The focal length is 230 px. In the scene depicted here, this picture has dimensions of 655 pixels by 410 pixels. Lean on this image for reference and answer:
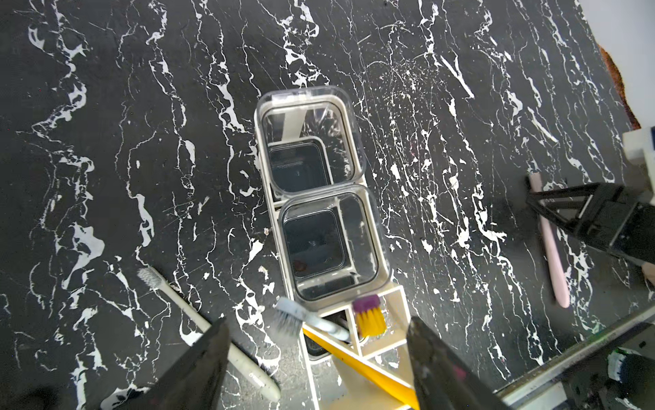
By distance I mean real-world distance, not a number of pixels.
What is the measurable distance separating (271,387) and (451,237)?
27.4 cm

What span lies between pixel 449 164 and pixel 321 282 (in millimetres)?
238

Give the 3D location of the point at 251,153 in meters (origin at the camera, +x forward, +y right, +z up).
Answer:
(0.274, -0.082, 0.052)

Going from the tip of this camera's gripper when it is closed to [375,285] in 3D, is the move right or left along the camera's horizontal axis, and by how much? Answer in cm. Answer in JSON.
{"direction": "right", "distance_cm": 4.1}

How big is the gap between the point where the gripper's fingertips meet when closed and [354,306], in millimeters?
17

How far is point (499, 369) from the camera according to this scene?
296 mm

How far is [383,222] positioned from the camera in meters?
0.294

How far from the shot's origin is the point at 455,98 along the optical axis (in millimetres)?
352

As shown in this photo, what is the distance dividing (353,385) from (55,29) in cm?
45.2

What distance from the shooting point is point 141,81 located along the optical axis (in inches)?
10.27

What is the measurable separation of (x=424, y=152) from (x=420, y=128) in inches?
1.33

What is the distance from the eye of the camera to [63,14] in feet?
0.837

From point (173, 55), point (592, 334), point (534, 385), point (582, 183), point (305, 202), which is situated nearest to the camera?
point (305, 202)

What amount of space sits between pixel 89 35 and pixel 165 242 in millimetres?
237

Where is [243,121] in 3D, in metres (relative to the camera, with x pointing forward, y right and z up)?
(0.278, -0.093, 0.090)

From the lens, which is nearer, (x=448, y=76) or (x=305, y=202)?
(x=305, y=202)

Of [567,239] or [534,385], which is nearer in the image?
[534,385]

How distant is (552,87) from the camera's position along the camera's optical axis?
400mm

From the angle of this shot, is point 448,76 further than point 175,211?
Yes

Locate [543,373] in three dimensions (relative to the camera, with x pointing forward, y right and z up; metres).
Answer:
(0.305, 0.299, -0.216)

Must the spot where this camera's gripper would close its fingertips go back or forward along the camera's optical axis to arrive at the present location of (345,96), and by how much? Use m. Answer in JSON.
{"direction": "forward", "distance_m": 0.101}

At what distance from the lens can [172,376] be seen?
0.065 meters

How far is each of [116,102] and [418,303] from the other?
0.413 metres

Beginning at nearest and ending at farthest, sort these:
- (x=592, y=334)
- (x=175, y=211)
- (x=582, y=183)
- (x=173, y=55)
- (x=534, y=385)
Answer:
(x=175, y=211), (x=173, y=55), (x=534, y=385), (x=592, y=334), (x=582, y=183)

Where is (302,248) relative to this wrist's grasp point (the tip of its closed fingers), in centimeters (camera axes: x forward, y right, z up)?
(16.1, -2.0, 0.0)

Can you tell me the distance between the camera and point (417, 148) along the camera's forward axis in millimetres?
323

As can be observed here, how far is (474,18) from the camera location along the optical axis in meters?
0.388
